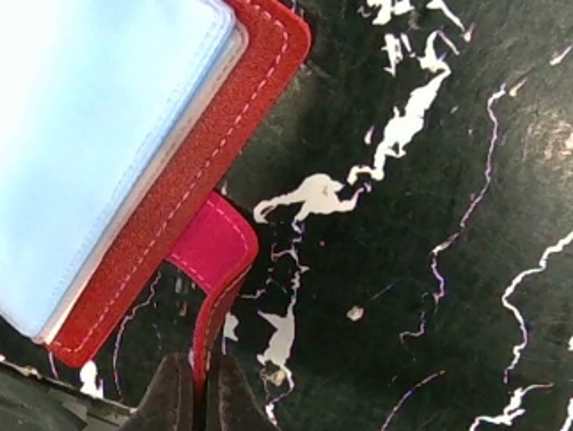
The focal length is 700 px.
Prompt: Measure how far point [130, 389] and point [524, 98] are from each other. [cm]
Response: The distance is about 12.0 centimeters.

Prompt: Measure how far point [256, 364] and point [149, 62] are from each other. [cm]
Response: The distance is about 7.9 centimeters.

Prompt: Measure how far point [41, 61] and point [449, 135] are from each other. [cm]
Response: The distance is about 8.3 centimeters.

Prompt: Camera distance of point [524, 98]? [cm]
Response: Looks like 13.7 centimeters.

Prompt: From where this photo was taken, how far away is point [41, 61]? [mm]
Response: 140 millimeters.

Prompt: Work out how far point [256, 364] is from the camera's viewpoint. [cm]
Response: Around 17.3 centimeters.

